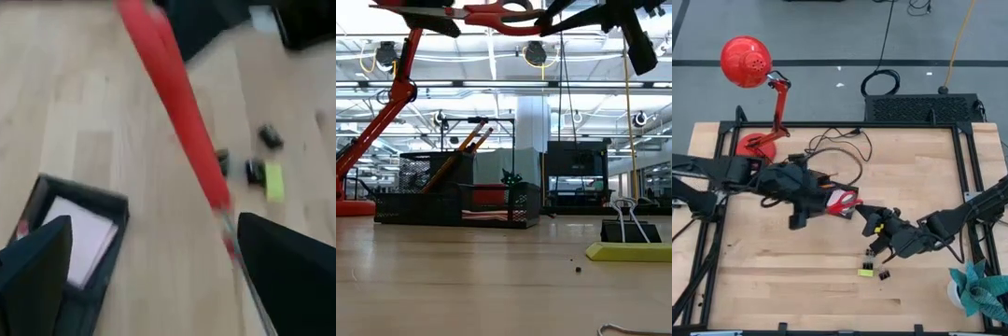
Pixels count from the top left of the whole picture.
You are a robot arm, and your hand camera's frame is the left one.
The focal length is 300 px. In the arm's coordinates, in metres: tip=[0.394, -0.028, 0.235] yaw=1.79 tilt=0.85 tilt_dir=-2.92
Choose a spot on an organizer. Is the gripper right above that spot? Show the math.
Organizer: pixel (114, 206)
Where the gripper would land: (135, 296)
Error right in the picture: about -0.023 m
Error up in the picture: about 0.091 m
Picture right, in the arm's axes = (cos(yaw), sin(yaw)) = (cos(1.79), sin(1.79)) = (-0.217, 0.976)
Picture up, in the arm's axes = (-sin(yaw), cos(yaw)) = (-0.976, -0.217)
Move = error right * picture right + error up * picture up = -0.023 * (-0.217, 0.976) + 0.091 * (-0.976, -0.217) = (-0.084, -0.042) m
Target = tip + move = (0.394, -0.028) + (-0.084, -0.042) = (0.310, -0.070) m
Length of the move = sqrt((-0.084)^2 + (-0.042)^2) = 0.094 m
Lined up (within 0.02 m)? 0.094 >= 0.02, so no
